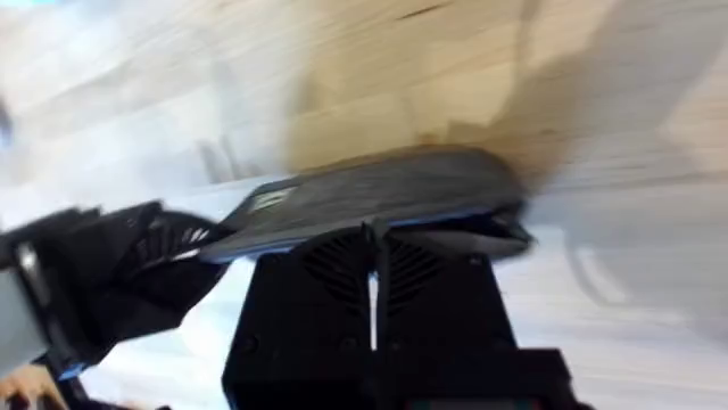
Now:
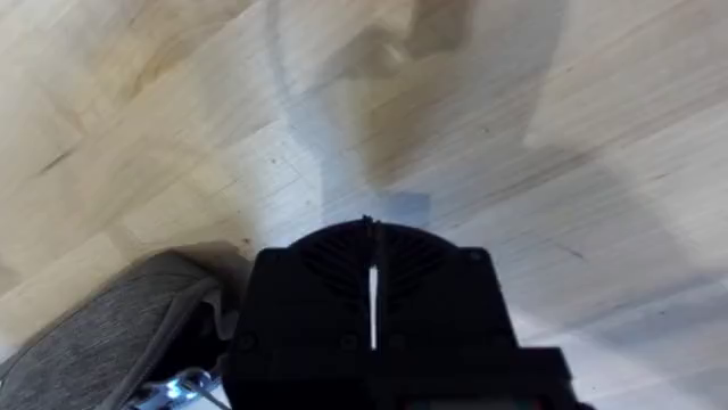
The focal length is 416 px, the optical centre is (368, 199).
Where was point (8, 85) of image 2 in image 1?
out of view
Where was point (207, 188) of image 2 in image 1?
[534, 72]
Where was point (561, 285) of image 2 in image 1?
out of view
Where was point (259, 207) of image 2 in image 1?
[573, 103]
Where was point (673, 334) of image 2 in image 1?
out of view
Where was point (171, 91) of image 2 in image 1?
out of view
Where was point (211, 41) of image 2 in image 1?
out of view
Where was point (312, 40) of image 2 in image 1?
out of view
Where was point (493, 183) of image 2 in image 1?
out of view
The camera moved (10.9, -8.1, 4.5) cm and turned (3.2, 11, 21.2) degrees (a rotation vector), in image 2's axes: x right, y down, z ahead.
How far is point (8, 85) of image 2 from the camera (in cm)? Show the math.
Same point in image 1: out of view, so can't triangulate
Depth ≈ 22.1 cm
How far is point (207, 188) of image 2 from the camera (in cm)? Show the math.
Same point in image 1: (534, 72)
Lens distortion: small
Without the rotation = (534, 72) rotated by (-3.2, -11, -21.2) degrees = (398, 68)
Disparity in x = 398 − 207 = 191 px
Pixels from centre = 398 − 368 = 30 px
Depth = (focal length × move right − pixels from centre × move ahead) / disparity = (416 × 10.9 − 30 × 4.5) / 191 = (4534.4 − 135) / 191 = 4399.4 / 191 = 23.0 cm
